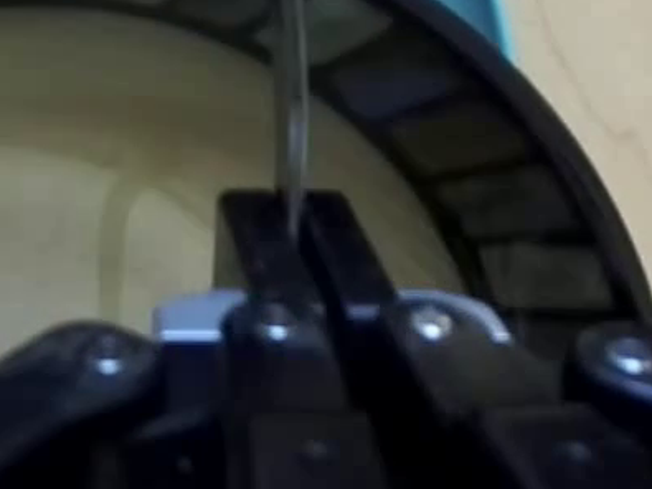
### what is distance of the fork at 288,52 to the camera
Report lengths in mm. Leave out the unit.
171

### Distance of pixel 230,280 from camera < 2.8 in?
no

